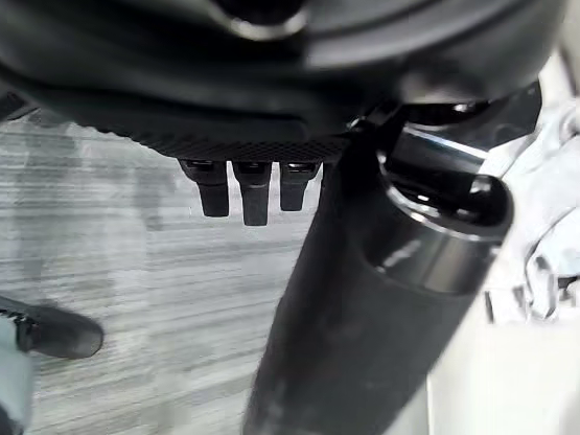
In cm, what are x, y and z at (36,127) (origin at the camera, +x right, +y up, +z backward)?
(-41.5, 14.8, -51.8)

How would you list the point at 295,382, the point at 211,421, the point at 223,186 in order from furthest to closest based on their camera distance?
the point at 211,421
the point at 223,186
the point at 295,382

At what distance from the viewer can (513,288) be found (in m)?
0.428

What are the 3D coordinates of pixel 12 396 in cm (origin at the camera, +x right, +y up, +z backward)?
(-26.6, -17.1, -29.8)

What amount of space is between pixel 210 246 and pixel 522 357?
54.4 cm

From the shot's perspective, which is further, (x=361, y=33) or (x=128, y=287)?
(x=128, y=287)

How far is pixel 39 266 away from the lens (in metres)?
0.516

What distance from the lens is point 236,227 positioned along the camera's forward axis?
670mm

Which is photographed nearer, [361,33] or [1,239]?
[361,33]

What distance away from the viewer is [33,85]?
0.052 metres

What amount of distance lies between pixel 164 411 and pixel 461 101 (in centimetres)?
72.2

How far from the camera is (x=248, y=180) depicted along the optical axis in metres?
0.131

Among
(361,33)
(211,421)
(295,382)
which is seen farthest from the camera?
(211,421)

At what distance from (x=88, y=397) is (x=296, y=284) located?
2.148ft

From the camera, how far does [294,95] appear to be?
0.175 ft

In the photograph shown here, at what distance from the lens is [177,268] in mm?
612

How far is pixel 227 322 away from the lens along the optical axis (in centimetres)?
65.9

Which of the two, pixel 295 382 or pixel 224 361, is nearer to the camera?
pixel 295 382

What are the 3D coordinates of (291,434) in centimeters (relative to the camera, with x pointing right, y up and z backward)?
(0.0, -5.3, -7.7)

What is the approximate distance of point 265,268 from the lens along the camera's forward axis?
70.3 centimetres

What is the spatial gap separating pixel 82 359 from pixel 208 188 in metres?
0.565

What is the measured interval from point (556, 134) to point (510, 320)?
260mm
